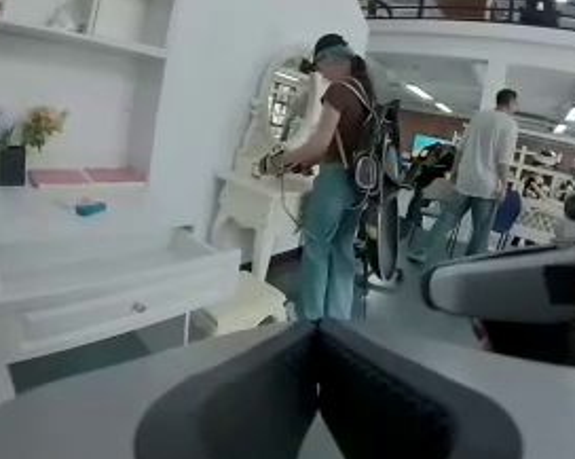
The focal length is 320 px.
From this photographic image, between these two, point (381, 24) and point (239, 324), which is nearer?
point (239, 324)

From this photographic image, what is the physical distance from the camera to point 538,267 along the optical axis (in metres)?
0.115

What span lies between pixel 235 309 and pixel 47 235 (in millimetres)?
679

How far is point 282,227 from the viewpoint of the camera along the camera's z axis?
165.9 cm

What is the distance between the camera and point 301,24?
1837mm

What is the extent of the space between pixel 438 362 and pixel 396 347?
0.047 feet

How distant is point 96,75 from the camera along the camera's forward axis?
109.8 centimetres

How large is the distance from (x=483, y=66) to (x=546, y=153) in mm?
1725

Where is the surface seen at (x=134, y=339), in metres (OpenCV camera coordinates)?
(-0.746, 0.551, 1.496)

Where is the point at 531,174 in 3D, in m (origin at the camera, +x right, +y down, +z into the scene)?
(3.054, -0.596, 3.290)

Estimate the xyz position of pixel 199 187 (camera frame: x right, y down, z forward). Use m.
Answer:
(-0.485, -0.225, 1.722)

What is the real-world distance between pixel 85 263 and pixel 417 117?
5843 millimetres

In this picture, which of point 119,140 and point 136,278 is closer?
point 136,278

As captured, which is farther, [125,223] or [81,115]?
[81,115]

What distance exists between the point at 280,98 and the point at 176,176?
2.820ft

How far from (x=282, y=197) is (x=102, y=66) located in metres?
1.001

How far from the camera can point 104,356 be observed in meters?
1.346

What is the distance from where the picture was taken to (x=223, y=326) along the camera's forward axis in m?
1.118

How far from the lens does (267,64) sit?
176.2 cm

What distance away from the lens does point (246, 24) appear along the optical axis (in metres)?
1.532

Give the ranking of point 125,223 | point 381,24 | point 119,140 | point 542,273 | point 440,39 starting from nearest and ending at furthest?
point 542,273
point 125,223
point 119,140
point 440,39
point 381,24

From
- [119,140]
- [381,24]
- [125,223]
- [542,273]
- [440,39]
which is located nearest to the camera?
[542,273]

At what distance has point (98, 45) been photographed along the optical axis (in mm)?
955
